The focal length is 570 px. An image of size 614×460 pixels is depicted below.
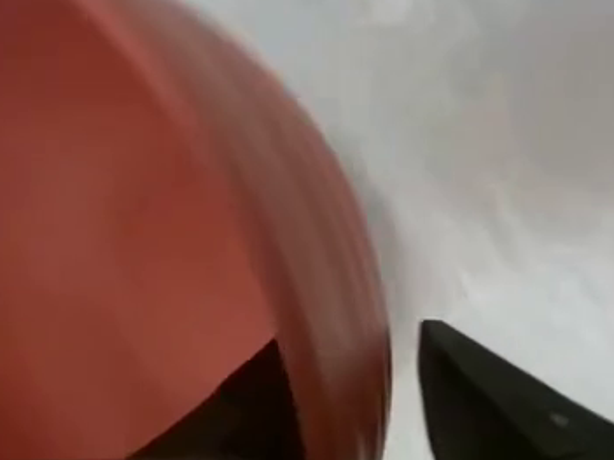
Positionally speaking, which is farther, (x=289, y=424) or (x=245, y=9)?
(x=245, y=9)

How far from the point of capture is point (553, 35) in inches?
8.05

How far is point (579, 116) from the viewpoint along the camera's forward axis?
0.205 m

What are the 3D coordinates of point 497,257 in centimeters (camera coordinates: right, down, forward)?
(8.3, 1.2, 24.4)

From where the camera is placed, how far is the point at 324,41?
0.922ft

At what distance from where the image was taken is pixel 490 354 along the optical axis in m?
0.088

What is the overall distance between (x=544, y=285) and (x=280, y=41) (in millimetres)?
180

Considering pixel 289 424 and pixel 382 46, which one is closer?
pixel 289 424

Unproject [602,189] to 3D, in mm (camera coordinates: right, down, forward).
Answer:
(109, -15, 206)

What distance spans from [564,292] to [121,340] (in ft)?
0.561

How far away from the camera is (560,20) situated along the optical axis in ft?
0.663

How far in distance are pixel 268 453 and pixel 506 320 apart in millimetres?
211

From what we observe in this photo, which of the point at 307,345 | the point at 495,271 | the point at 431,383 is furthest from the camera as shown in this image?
the point at 495,271

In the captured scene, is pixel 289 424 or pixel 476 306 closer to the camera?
pixel 289 424

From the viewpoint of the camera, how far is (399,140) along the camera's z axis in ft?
0.869

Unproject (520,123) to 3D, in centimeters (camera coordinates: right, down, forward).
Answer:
(8.4, -4.2, 22.2)

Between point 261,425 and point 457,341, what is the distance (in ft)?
0.136

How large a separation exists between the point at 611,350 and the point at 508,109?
0.104 metres

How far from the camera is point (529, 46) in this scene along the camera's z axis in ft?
0.695

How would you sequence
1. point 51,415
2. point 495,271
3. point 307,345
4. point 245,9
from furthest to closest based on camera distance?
1. point 245,9
2. point 495,271
3. point 51,415
4. point 307,345

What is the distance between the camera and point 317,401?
0.215ft

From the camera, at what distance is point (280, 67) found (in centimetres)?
30.6

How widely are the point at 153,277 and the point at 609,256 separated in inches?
6.53
